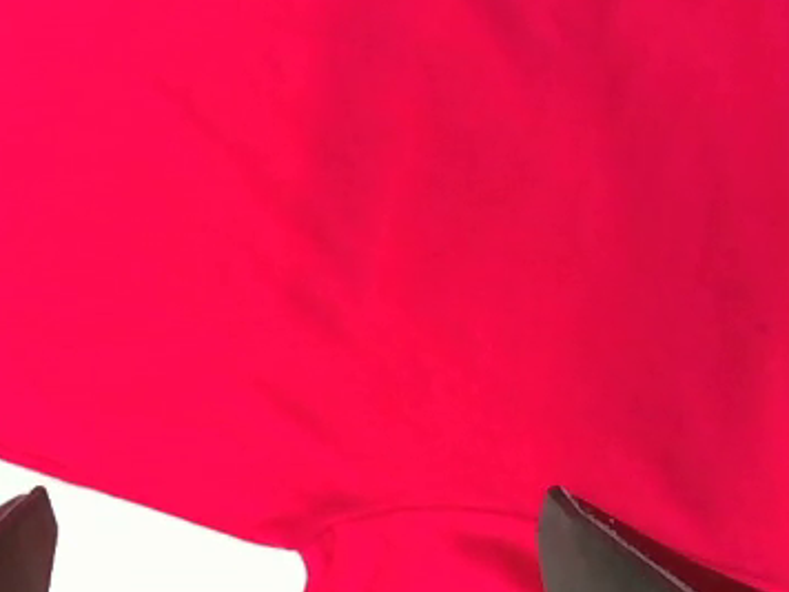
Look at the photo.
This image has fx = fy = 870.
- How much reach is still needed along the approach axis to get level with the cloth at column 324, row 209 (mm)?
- 158 millimetres in the pointing direction.
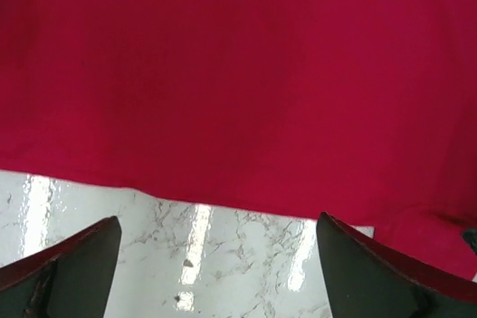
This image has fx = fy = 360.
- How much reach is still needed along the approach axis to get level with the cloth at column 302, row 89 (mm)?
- 169 millimetres in the pointing direction.
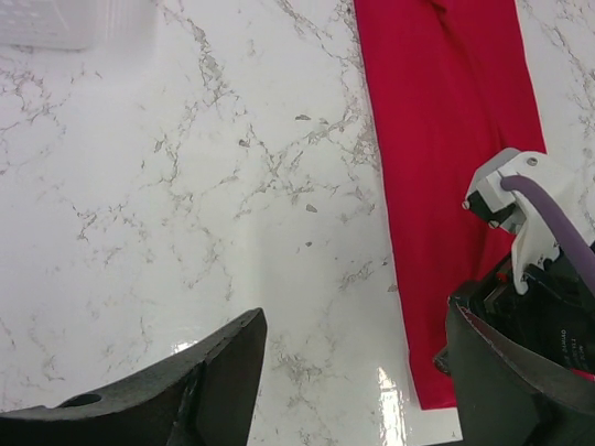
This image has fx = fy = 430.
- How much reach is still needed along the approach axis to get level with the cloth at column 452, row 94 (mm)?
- 342 millimetres in the pointing direction.
